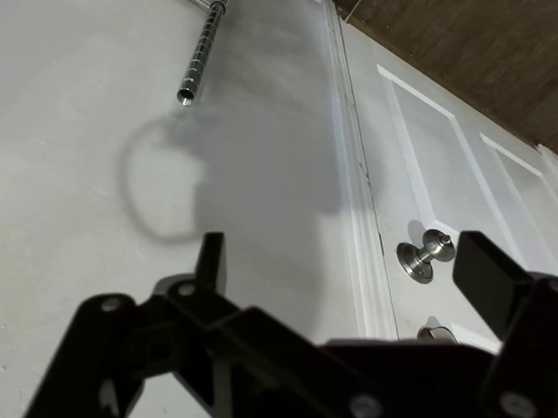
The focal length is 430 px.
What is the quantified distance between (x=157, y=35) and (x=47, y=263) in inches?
16.88

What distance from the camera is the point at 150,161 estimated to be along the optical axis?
0.46 meters

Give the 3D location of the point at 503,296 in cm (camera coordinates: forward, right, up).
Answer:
(13.2, 6.8, -2.7)

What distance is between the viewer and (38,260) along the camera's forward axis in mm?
328

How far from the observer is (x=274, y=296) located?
443 millimetres

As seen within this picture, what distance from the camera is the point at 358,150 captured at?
76.5 cm

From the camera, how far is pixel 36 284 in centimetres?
31.6

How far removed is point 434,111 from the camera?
1252 millimetres

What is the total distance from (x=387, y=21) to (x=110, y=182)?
3.971 ft

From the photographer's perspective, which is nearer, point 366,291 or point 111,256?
point 111,256

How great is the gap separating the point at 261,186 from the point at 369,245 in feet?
0.58

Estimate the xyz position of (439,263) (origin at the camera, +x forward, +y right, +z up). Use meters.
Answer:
(0.696, 0.257, -0.089)

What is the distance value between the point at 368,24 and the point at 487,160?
559mm

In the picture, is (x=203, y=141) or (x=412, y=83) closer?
(x=203, y=141)

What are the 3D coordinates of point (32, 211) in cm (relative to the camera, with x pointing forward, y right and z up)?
(35.1, -20.7, -0.2)

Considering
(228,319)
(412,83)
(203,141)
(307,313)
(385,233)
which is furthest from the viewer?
(412,83)

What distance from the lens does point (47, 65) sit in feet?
1.52

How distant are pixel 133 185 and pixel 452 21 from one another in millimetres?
1282

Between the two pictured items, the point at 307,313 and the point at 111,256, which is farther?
the point at 307,313

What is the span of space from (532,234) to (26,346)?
1098 millimetres

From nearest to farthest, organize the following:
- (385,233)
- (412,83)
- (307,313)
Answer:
(307,313) → (385,233) → (412,83)

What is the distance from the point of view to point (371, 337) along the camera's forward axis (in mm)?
484

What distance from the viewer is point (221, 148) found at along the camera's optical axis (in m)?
0.55
